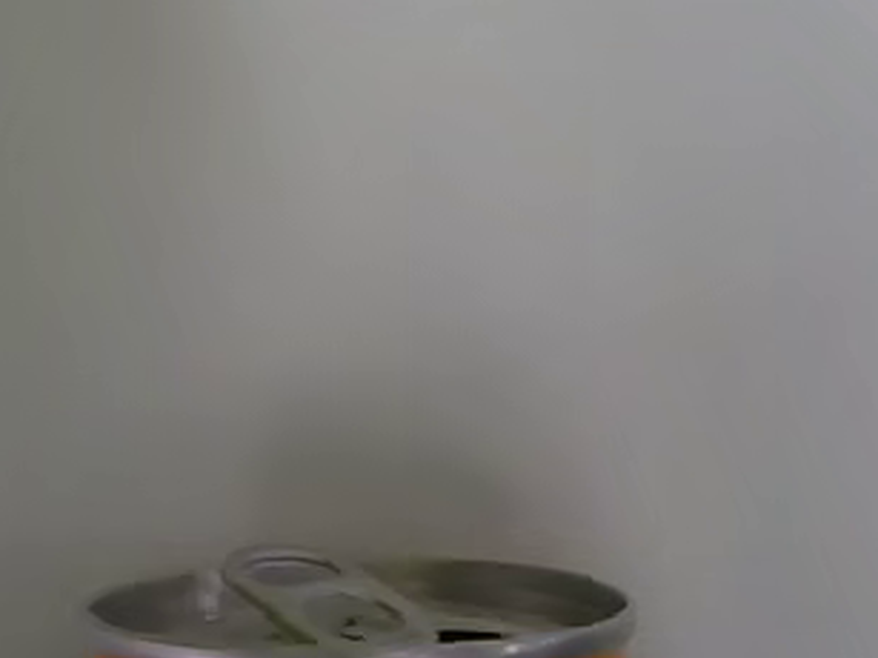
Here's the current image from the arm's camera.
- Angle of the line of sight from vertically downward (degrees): 13
